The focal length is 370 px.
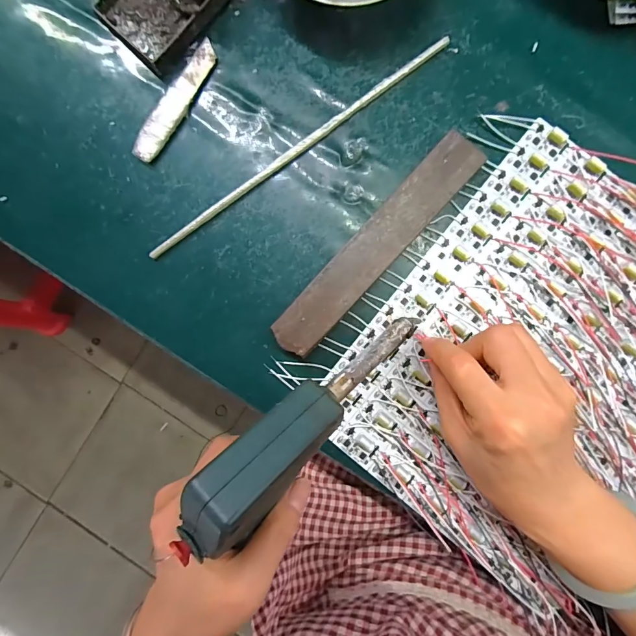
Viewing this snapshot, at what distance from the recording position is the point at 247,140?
0.291 metres

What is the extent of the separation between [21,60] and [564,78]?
42.4cm

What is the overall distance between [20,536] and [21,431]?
312 millimetres

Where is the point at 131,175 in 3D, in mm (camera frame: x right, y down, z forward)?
(-148, -113, 293)

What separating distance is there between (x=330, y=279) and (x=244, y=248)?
74mm

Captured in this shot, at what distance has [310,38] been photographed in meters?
0.292

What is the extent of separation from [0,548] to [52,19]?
139.1cm

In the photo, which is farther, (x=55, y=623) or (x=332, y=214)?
(x=55, y=623)

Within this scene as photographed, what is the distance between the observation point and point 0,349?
1.002 m

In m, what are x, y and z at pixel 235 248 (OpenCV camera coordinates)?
(-0.065, -0.055, 0.289)

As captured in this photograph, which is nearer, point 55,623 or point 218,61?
point 218,61

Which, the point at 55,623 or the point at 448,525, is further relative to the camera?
the point at 55,623

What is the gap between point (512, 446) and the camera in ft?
0.633

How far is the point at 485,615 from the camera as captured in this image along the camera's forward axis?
0.314 m

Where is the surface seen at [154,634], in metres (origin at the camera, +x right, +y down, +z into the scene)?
(-0.093, 0.181, 0.211)

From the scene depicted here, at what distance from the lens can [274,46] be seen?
0.292m

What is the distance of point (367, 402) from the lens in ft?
0.928

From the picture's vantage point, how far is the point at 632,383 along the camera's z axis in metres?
0.270

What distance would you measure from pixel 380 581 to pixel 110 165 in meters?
0.427

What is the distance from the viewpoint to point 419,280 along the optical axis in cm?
28.3

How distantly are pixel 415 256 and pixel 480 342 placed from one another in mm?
89
